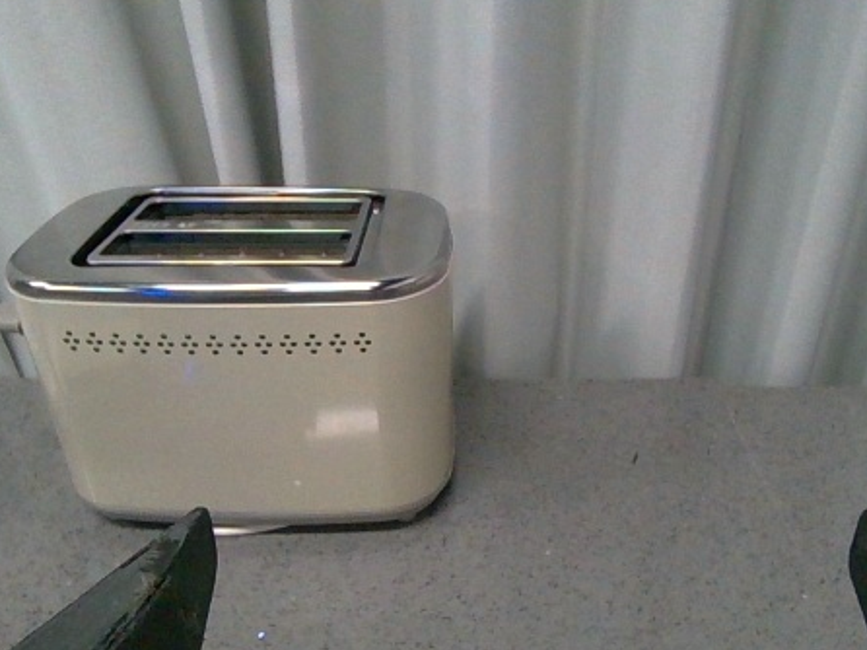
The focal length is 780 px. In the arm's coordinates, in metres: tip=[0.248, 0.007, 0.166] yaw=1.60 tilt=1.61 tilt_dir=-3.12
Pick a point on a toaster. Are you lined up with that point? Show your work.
Toaster: pixel (249, 357)
Spot straight below the gripper: below the image
Error right in the image ≈ -0.123 m
Error up in the image ≈ 0.293 m
Image right, in the arm's axes = (cos(yaw), sin(yaw)) = (cos(1.60), sin(1.60)) = (-0.029, 1.000)
Image up, in the arm's axes = (-sin(yaw), cos(yaw)) = (-1.000, -0.029)
Move = error right × image right + error up × image up = -0.123 × (-0.029, 1.000) + 0.293 × (-1.000, -0.029) = (-0.289, -0.131) m
New position = tip + move = (0.248, 0.007) + (-0.289, -0.131) = (-0.041, -0.124) m
Length of the move = √((-0.289)² + (-0.131)²) = 0.317 m
Lined up (within 0.02 m)? 0.317 ≥ 0.02, so no
